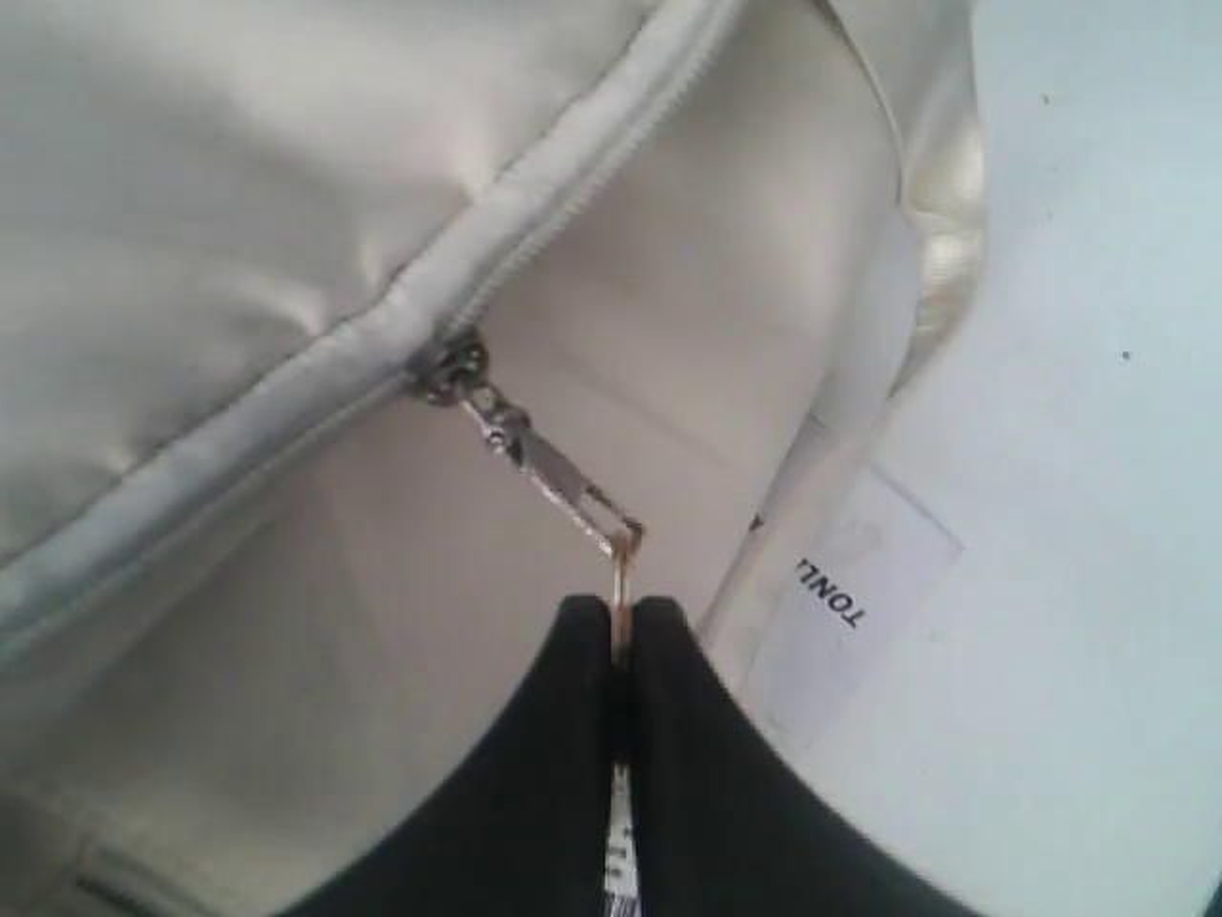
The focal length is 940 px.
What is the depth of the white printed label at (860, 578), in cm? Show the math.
True span ~ 6.7 cm
Endpoints: (761, 714), (915, 504)
Span in the image = sqrt((915 - 761)**2 + (714 - 504)**2) = 260 px
Distance = focal length * true span / span in the image = 940 * 6.7 / 260 = 24.2 cm
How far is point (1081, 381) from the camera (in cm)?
26.2
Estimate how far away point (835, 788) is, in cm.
22.2
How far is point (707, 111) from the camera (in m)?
0.260
